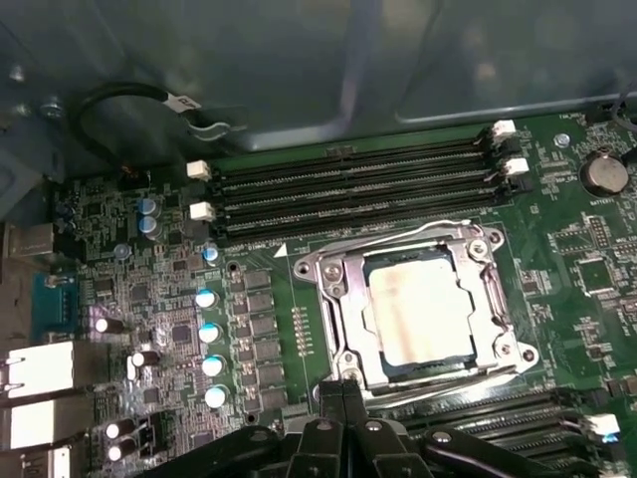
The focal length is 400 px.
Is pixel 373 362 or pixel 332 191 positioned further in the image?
pixel 332 191

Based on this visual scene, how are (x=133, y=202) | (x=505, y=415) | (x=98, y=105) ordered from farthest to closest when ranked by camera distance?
(x=133, y=202) > (x=505, y=415) > (x=98, y=105)

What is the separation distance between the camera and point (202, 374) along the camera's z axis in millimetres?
170

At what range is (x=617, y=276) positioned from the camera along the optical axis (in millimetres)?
190

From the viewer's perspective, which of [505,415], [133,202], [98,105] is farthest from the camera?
[133,202]

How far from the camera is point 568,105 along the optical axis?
20.8 centimetres

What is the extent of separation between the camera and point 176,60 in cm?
13.8

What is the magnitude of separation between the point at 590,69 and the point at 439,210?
3.74 inches

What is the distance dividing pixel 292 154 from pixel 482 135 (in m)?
0.096

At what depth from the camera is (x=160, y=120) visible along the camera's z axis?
16.3 centimetres

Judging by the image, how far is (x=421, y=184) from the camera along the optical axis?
0.641ft

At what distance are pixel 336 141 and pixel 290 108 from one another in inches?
1.40

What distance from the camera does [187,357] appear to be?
0.172 metres

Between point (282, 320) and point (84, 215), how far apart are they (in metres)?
0.107

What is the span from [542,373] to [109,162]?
0.213 meters

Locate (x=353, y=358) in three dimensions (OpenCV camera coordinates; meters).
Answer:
(0.016, 0.050, 0.171)

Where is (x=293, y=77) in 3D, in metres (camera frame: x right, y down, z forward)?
(-0.009, -0.066, 0.156)

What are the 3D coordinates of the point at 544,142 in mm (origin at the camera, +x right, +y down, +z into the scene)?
(121, -53, 208)

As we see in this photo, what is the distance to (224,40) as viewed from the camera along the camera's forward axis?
13.3 centimetres

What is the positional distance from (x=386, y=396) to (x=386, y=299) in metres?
0.042

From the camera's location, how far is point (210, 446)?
0.098 meters

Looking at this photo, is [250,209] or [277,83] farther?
[250,209]

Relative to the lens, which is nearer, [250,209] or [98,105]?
[98,105]
